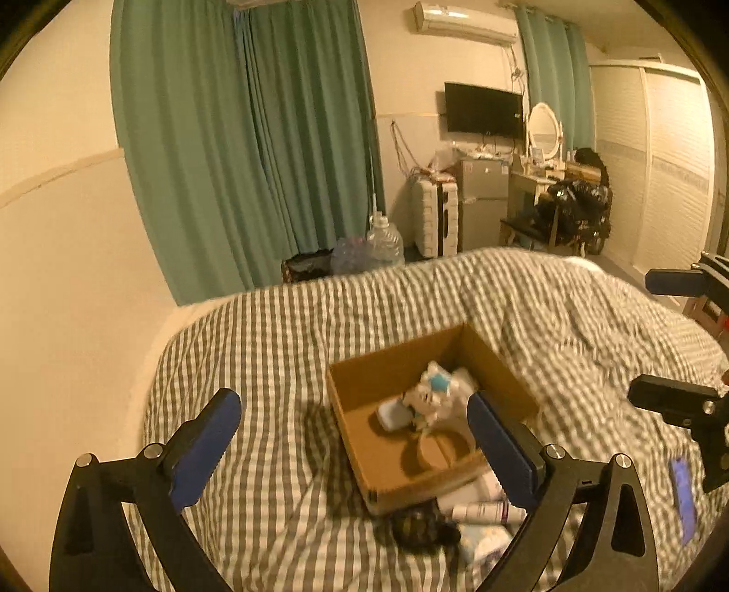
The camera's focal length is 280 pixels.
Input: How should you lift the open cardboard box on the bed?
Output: Keep it level so nothing spills
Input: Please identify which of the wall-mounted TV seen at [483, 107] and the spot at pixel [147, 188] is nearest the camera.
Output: the spot at pixel [147, 188]
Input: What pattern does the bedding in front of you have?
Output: Checkered
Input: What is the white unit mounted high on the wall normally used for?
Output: Cooling the room's air
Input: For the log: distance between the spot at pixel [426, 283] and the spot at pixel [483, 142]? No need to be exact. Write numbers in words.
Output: two hundred five centimetres
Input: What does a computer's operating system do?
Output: It manages the computer's hardware and lets other programs run.
